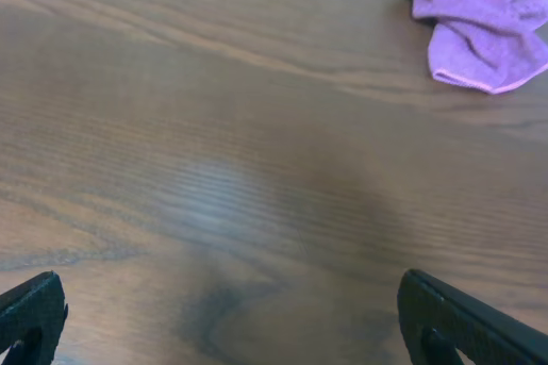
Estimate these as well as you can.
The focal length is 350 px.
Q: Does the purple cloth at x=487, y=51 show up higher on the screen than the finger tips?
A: yes
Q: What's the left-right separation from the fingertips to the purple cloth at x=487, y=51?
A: right by 9.9 inches
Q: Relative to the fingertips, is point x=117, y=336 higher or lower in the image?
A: lower
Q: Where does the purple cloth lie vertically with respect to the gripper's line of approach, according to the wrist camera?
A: up by 1.6 inches
